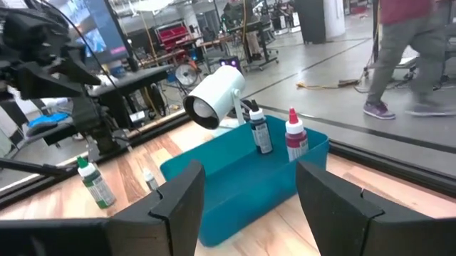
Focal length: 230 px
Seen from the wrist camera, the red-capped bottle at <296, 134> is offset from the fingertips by 0.099m to the right.
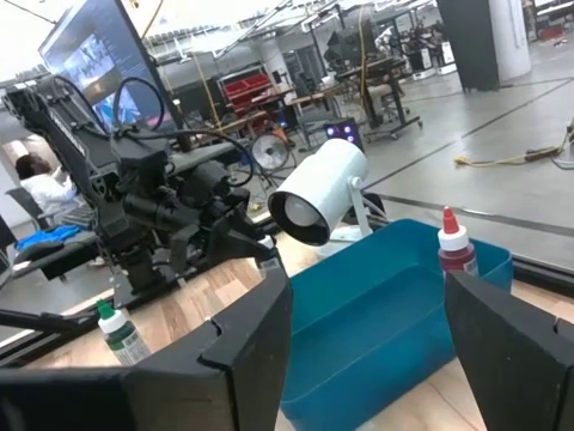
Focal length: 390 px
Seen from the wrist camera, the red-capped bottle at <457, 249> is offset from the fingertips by 0.109m to the right.
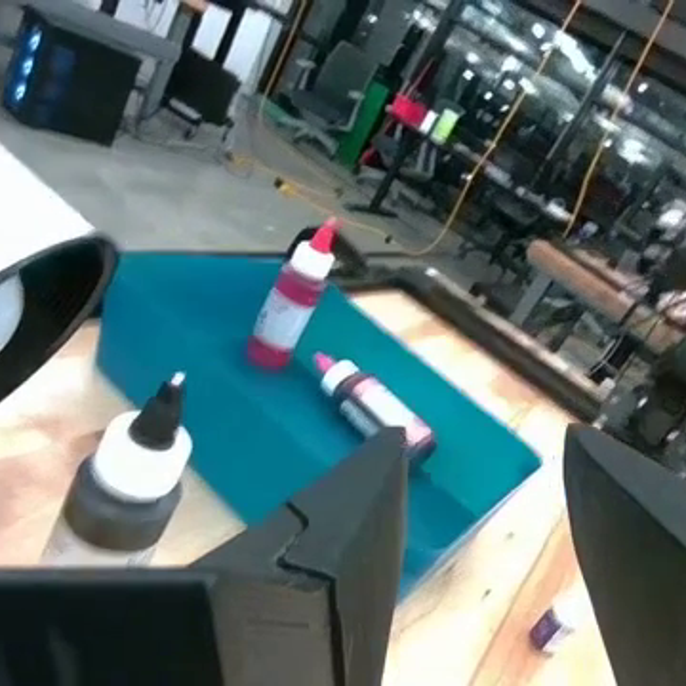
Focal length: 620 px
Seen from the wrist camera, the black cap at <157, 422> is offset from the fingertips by 0.097m to the left.
